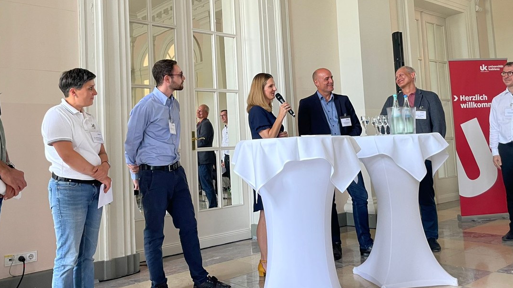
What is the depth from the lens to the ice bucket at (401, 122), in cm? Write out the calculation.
Edge pixels: (388, 120), (415, 120)
Actual span across the line of sight ~ 18.3 cm
Span in pixels = 415 - 388 = 27 px
Focal length ~ 470 px
Distance from the camera = focal length * actual span / span in pixels = 470 * 18.3 / 27 = 318.6 cm
